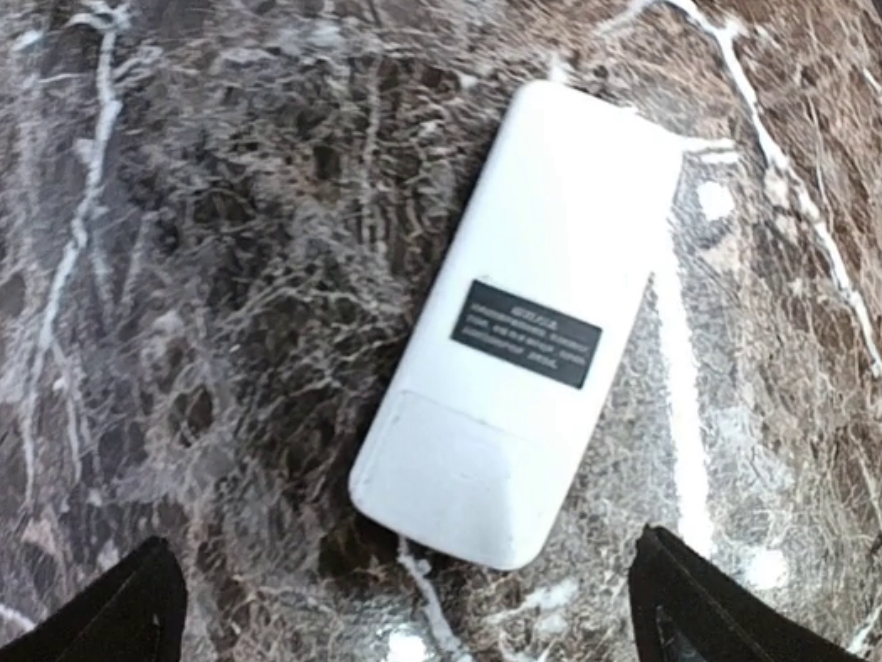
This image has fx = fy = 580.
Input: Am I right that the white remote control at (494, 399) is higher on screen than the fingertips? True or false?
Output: true
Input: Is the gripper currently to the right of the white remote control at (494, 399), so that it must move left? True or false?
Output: false
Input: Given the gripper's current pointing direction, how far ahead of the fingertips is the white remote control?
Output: 5.4 cm
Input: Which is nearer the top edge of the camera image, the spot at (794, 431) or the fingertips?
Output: the spot at (794, 431)
